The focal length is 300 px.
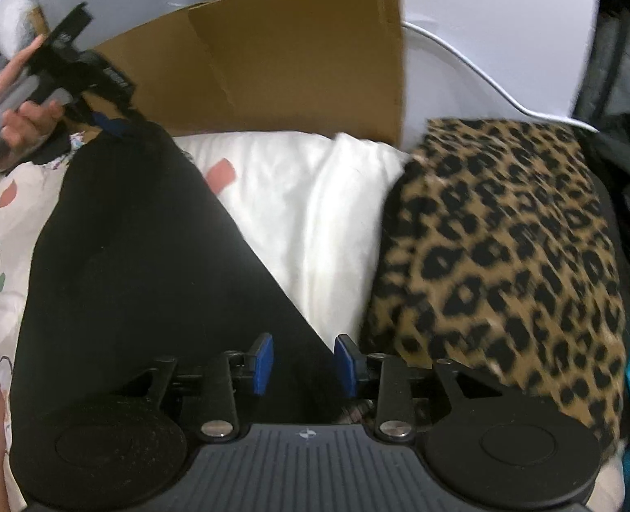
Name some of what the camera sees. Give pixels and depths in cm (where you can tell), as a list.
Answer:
- black garment (128, 257)
- leopard-print cloth (508, 257): 15.6 cm

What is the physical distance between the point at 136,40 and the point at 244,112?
0.798ft

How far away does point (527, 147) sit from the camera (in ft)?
0.722

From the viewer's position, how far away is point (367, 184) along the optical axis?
291 mm

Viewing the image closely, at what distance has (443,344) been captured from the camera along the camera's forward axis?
0.149 metres

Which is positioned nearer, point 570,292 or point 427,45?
point 570,292

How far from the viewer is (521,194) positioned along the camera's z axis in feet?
0.593

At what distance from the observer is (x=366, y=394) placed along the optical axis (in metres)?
0.096

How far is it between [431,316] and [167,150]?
0.329 m

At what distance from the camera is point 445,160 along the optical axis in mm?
203

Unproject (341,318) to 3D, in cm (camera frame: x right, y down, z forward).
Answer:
(1.9, 4.5, 22.0)

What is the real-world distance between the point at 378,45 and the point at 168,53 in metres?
0.327

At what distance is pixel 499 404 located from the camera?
0.060m

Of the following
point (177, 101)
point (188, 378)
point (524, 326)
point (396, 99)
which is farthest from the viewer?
point (177, 101)

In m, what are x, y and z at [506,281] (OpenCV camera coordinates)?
(0.111, 0.014, 0.152)

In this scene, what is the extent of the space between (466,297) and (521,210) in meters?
0.080

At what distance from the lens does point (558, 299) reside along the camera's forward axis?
0.146 meters

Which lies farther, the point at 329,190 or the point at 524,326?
the point at 329,190
